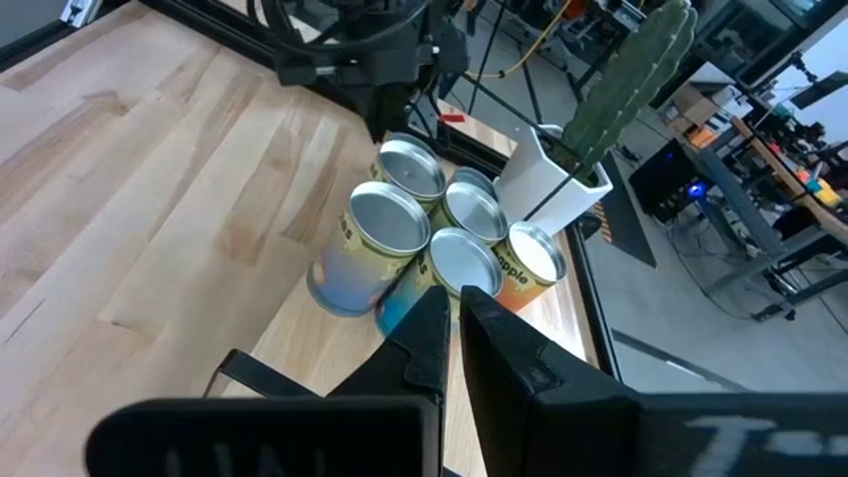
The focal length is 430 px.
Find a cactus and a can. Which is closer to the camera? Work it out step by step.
Cactus: pixel (643, 65), depth ≈ 47.3 cm
Can: pixel (380, 233), depth ≈ 30.6 cm
Depths: 30.6 < 47.3
Closer: can
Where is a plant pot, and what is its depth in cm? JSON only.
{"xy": [531, 178], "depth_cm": 56.8}
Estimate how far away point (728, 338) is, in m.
2.70
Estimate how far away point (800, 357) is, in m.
3.07
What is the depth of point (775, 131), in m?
3.32
